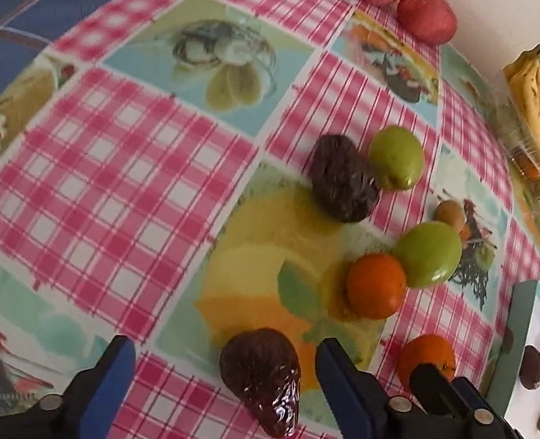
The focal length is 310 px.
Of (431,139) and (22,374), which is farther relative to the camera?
(431,139)

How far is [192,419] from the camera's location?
4.79 inches

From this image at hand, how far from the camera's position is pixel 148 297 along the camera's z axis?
13.3 centimetres

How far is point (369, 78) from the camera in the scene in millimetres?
235

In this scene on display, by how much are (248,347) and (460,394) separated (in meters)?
0.10

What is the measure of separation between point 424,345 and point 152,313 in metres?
0.15

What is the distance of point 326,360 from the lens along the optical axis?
9.9cm

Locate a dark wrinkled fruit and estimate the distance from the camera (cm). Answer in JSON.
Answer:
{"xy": [262, 379], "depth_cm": 11.4}

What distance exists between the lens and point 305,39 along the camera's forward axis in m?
0.23

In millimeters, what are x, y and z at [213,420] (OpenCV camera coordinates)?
(-24, 96, 125)

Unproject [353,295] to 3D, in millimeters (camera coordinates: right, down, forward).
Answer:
(44, 38, 153)

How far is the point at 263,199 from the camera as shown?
169 millimetres

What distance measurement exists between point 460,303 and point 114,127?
26.5 cm

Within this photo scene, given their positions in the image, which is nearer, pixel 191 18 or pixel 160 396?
pixel 160 396

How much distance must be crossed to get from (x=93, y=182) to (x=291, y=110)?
5.05 inches

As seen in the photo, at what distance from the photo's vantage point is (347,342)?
16.1 cm

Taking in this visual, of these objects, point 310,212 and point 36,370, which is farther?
point 310,212

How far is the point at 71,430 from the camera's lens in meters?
0.05
